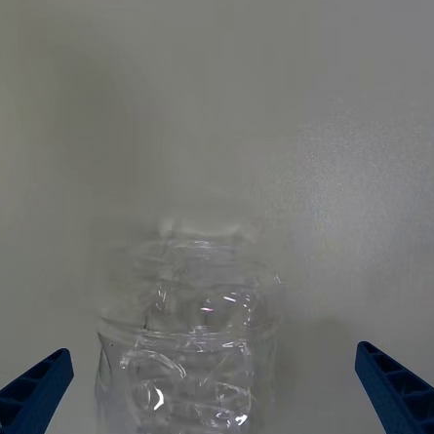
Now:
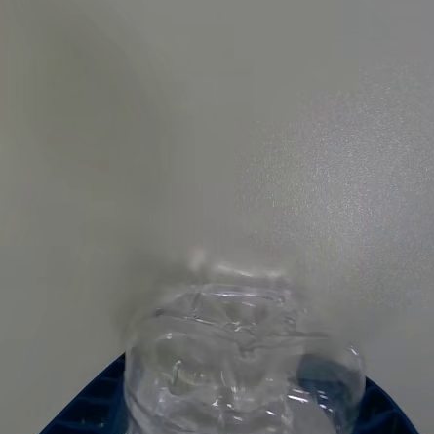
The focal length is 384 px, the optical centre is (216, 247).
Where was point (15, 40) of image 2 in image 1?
[53, 39]
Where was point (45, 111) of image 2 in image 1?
[73, 98]
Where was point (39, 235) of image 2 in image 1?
[61, 200]
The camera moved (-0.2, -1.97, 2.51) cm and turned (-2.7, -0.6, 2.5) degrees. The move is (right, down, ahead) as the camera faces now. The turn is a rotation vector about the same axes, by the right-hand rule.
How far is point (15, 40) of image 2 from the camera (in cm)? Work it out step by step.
Same point in image 1: (53, 39)
Lens distortion: small
Corrected for the turn = (53, 39) rotated by (2.7, 0.6, -2.5) degrees = (44, 23)
Parallax in x = 44 − 15 = 29 px
Pixels from centre = 44 − 216 = -172 px
Depth = (focal length × move right − pixels from centre × move ahead) ÷ parallax = (384 × (-0.2) − (-172) × 2.51) ÷ 29 = (-76.8 − (-431.72)) ÷ 29 = 354.92 ÷ 29 = 12.2 cm
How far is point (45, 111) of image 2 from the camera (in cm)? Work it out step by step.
Same point in image 1: (73, 98)
Lens distortion: small
Corrected for the turn = (73, 98) rotated by (2.7, 0.6, -2.5) degrees = (68, 84)
Parallax in y = 84 − 111 = -27 px
Pixels from centre = 84 − 247 = -163 px
Depth = (focal length × move down − pixels from centre × move ahead) ÷ parallax = (384 × (-1.97) − (-163) × 2.51) ÷ (-27) = (-756.48 − (-409.13)) ÷ (-27) = -347.35 ÷ (-27) = 12.9 cm
